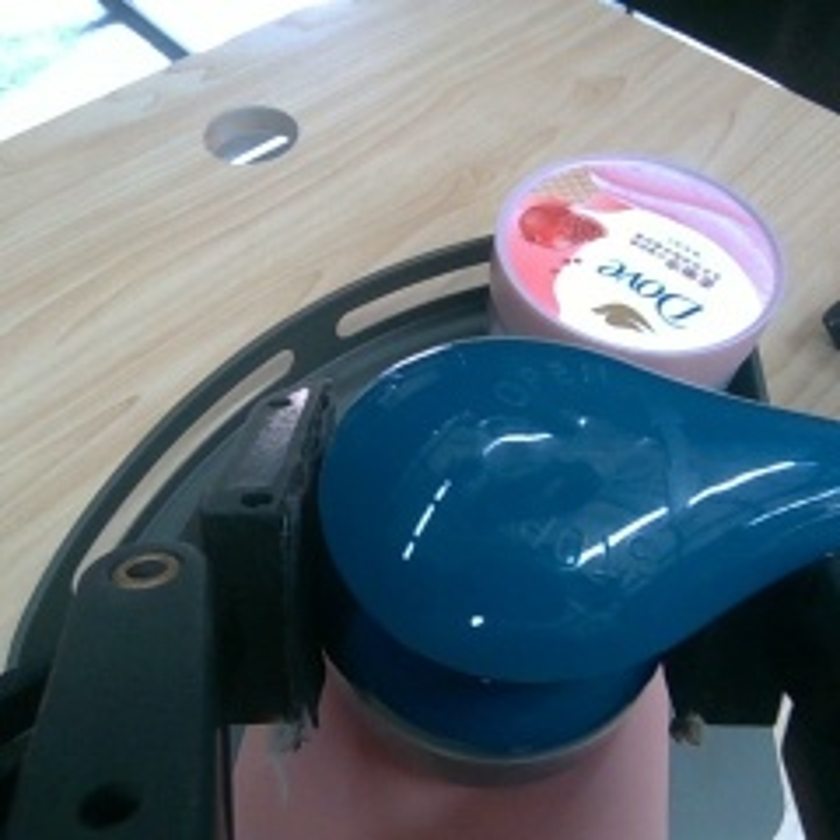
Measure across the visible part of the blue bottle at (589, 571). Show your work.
Physical span: about 4.2 cm
Opposite edges: (539, 751), (644, 374)
Span in pixels = sqrt((644 - 539)^2 + (751 - 374)^2) = 391 px
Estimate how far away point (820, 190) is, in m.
0.385
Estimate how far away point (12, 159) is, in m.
0.388
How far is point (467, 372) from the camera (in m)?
0.083
